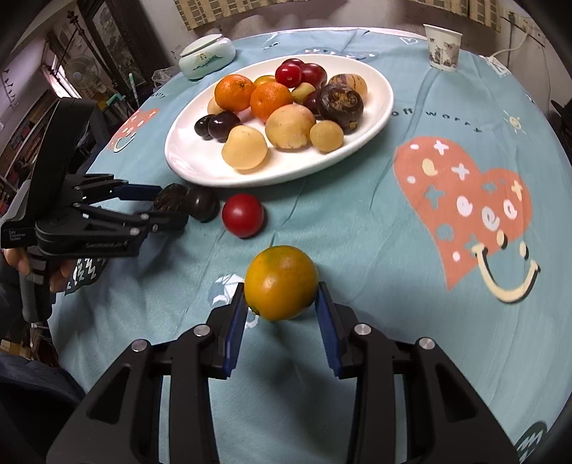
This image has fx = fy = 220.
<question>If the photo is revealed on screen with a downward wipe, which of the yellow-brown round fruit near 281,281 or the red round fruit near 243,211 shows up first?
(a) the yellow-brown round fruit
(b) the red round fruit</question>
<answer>(b)</answer>
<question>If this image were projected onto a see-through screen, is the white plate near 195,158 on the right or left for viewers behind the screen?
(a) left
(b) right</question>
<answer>(b)</answer>
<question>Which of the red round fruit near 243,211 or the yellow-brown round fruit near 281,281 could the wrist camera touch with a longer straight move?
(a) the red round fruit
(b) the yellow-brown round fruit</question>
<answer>(a)</answer>
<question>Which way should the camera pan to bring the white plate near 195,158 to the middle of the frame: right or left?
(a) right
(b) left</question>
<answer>(b)</answer>
